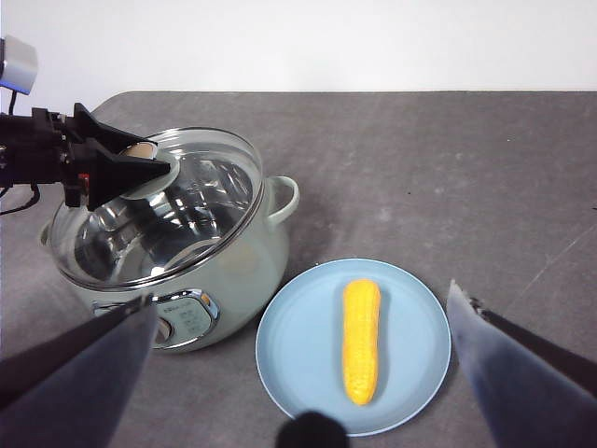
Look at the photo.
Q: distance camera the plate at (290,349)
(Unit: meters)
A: 0.454
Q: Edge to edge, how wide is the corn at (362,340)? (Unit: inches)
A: 1.4
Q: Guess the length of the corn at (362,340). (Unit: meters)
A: 0.130
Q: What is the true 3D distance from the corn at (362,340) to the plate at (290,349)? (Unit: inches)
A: 3.4
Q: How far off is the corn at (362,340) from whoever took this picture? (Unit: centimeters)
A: 41.1
